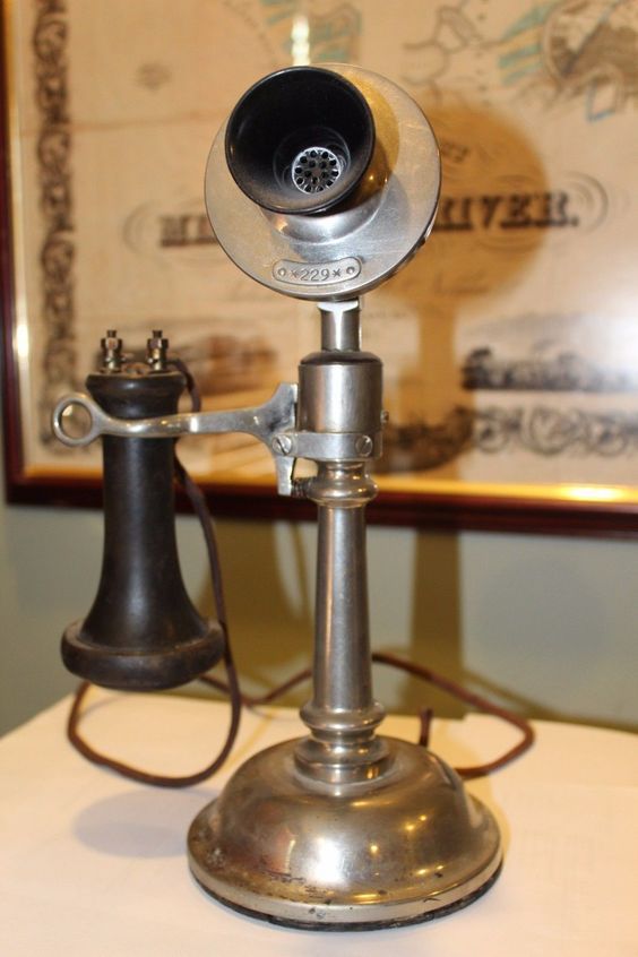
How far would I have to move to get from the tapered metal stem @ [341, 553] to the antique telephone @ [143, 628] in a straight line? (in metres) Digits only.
0.083
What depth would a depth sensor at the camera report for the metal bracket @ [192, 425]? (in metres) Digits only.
0.625
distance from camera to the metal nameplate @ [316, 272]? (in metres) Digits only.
0.587
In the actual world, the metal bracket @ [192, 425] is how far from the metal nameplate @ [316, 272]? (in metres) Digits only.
0.078
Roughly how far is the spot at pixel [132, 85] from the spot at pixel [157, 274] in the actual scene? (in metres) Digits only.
0.096
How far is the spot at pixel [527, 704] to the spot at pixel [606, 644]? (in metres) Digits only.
0.052
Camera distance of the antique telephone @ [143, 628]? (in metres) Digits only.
0.640
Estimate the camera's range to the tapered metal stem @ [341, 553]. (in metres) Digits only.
0.616
